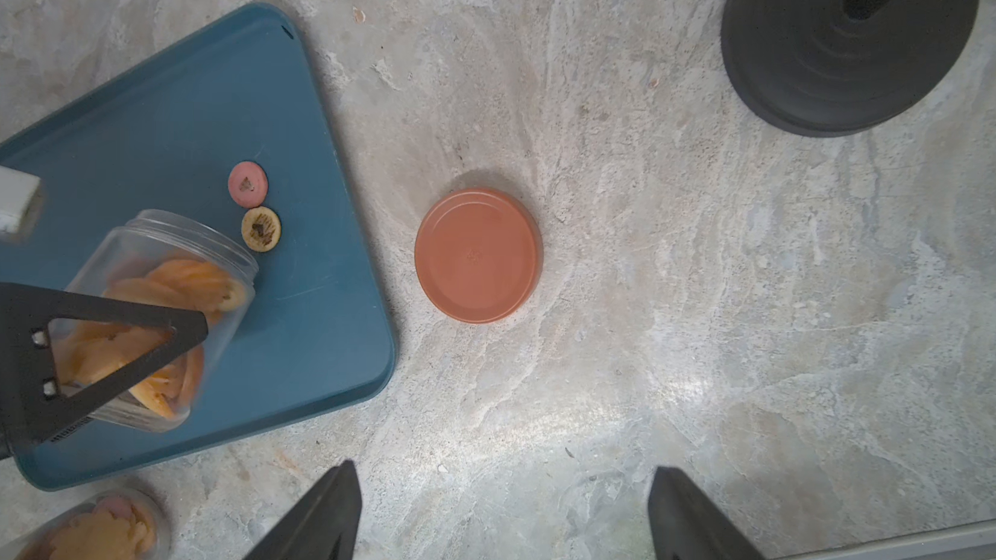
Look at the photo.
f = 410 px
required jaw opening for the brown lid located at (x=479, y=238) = 8.3cm
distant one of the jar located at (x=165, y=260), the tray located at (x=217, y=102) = the tray
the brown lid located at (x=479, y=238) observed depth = 26.1cm
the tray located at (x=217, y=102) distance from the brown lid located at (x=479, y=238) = 22.3cm
